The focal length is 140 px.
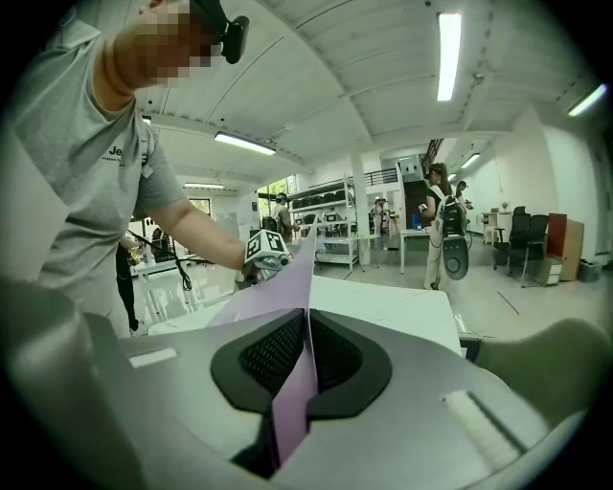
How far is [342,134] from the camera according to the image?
2689mm

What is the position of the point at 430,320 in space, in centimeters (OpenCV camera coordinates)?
(32.0, 21.2, 27.7)

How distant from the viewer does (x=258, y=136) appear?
2.493 metres

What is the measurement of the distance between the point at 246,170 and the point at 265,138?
1.766 meters

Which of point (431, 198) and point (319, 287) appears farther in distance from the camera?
point (431, 198)

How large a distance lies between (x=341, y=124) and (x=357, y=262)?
2996 mm

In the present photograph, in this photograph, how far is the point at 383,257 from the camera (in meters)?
3.044

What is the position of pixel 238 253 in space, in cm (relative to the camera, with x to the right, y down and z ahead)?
(-17.9, 3.8, 35.9)

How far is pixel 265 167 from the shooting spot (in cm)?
409.2

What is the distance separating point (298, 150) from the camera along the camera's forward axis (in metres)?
3.330

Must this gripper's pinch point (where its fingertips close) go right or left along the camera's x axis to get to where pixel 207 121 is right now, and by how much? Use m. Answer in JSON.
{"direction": "left", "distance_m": 1.635}

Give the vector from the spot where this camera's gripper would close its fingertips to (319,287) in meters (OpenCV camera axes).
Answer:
(0.059, 0.153, 0.485)

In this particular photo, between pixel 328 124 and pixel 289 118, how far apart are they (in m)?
0.761

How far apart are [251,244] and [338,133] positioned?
131.22 inches

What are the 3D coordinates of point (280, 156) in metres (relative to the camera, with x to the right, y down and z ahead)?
(-0.644, -1.978, 3.168)

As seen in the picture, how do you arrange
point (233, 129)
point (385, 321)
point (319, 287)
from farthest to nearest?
1. point (233, 129)
2. point (319, 287)
3. point (385, 321)

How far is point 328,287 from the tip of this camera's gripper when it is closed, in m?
0.509

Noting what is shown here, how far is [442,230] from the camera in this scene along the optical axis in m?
1.289

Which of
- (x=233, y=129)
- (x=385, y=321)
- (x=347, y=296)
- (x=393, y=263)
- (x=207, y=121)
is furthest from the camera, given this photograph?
(x=393, y=263)

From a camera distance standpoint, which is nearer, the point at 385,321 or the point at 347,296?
the point at 385,321

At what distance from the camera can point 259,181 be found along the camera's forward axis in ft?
15.916

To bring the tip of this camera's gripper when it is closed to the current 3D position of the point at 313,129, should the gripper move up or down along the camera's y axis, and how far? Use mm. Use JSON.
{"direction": "up", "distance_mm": 2235}

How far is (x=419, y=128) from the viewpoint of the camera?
2.102 meters

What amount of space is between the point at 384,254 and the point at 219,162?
4692 mm

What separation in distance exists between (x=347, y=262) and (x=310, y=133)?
2852mm

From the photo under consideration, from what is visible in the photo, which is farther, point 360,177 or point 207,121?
point 360,177

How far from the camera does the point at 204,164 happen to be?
10.171 ft
